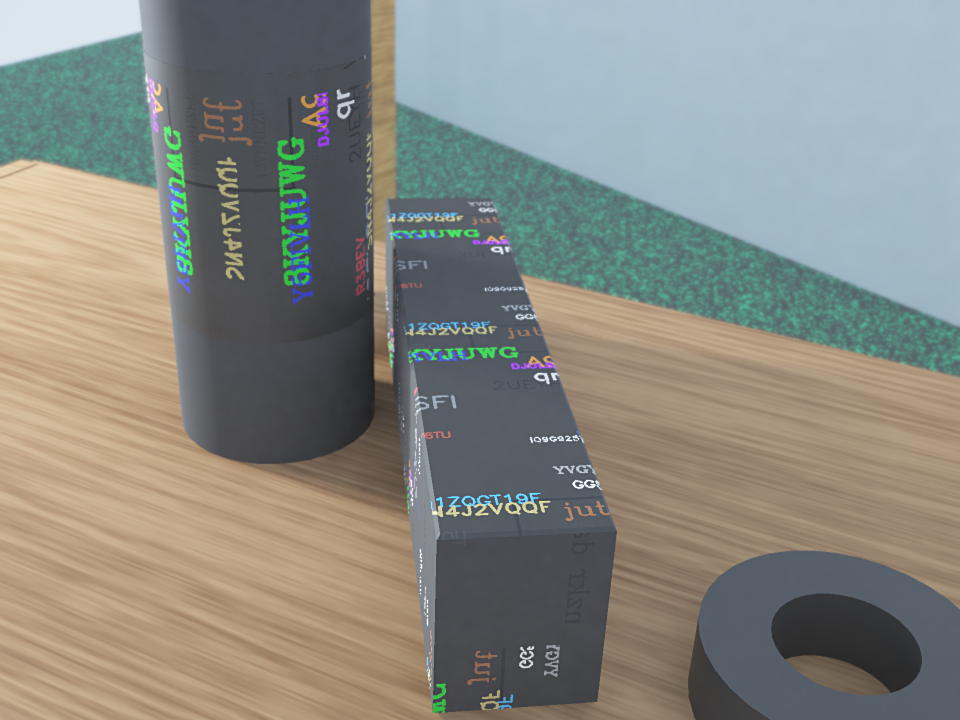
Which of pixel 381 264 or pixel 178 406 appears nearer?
pixel 178 406

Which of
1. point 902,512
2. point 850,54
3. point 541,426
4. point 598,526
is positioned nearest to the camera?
point 598,526

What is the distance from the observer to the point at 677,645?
276 millimetres

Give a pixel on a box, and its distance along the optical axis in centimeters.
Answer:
(491,470), 25.1 centimeters

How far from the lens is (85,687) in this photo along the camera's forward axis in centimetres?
25.7

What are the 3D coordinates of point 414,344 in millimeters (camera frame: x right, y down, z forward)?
(-17, -4, 301)

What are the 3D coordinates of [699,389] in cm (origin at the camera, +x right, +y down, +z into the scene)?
(7.4, 1.0, 38.5)

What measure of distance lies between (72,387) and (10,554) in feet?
0.282

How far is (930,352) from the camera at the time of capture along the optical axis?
318.6 cm

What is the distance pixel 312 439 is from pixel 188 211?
0.076 m

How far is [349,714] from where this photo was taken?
253mm

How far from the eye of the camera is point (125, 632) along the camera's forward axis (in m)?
0.273

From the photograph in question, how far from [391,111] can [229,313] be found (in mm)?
3107

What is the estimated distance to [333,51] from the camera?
11.36 inches

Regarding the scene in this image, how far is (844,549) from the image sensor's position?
31.1 cm

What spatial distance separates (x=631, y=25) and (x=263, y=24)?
3.879 meters

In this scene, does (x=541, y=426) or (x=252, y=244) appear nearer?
(x=541, y=426)

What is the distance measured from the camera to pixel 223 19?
10.84 inches
